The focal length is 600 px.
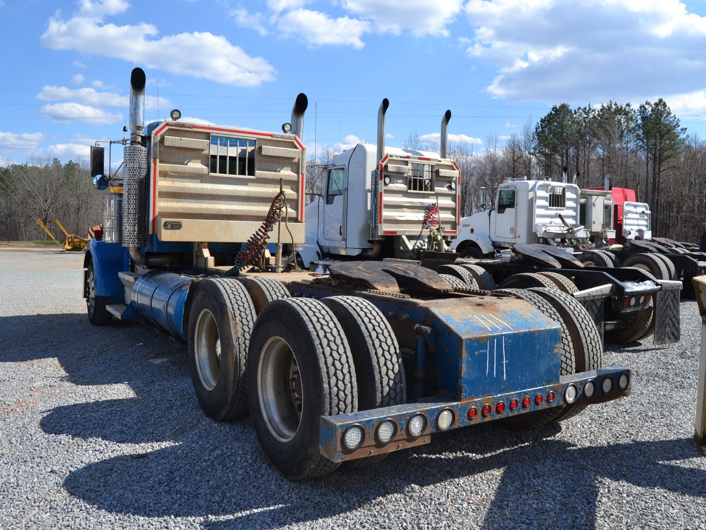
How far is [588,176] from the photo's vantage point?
4457 cm

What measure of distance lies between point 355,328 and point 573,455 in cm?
174

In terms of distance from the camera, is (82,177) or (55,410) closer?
(55,410)

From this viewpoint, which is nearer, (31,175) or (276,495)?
(276,495)

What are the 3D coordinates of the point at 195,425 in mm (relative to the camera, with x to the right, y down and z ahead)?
(-1165, 1182, 4478)

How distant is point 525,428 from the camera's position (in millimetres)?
4151

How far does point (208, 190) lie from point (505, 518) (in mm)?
5699

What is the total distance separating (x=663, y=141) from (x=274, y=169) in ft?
146

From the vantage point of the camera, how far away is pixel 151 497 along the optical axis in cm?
322

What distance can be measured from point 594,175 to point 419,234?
39706 millimetres

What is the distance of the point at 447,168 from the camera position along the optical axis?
11.8 meters

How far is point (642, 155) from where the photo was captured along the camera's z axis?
46.5 meters

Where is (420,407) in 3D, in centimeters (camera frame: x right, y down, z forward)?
(34, 71, 299)

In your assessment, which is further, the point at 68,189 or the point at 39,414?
the point at 68,189

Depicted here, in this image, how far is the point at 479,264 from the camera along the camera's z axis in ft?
27.1

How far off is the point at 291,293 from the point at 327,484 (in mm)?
2262

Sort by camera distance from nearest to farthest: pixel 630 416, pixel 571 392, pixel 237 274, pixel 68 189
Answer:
pixel 571 392 → pixel 630 416 → pixel 237 274 → pixel 68 189

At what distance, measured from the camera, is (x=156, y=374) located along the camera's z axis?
6075 millimetres

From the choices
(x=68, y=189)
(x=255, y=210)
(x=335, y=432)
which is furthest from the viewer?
(x=68, y=189)

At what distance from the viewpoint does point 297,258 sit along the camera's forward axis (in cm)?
1285

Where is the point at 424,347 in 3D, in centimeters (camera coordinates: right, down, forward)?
(40, 46, 335)

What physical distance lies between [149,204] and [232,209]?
100cm

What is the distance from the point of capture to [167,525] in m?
2.92
